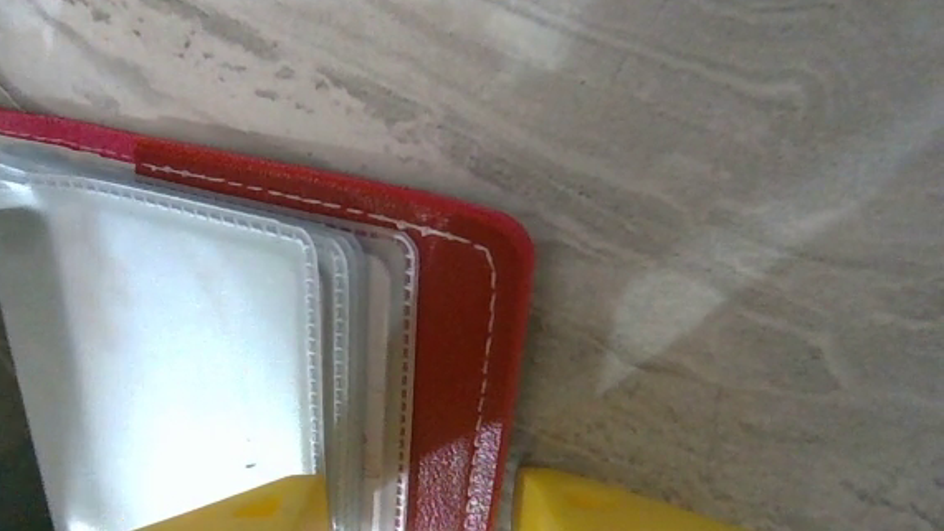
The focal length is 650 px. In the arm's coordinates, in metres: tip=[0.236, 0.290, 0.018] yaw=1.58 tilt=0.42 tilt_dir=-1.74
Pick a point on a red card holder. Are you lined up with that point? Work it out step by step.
Red card holder: pixel (475, 255)
Going straight down, the gripper lands at: (424, 501)
Offset right in the image ≈ 0.007 m
Offset up in the image ≈ 0.040 m
Image right, in the arm's axes = (cos(yaw), sin(yaw)) = (cos(1.58), sin(1.58)) = (-0.009, 1.000)
Image up, in the arm's axes = (-sin(yaw), cos(yaw)) = (-1.000, -0.009)
Move = offset right * image right + offset up * image up = 0.007 * (-0.009, 1.000) + 0.040 * (-1.000, -0.009) = (-0.040, 0.007) m
Goal = tip + move = (0.236, 0.290) + (-0.040, 0.007) = (0.196, 0.297) m
Length of the move = sqrt((-0.040)^2 + 0.007^2) = 0.041 m
Lined up (within 0.02 m)? 0.041 >= 0.02, so no
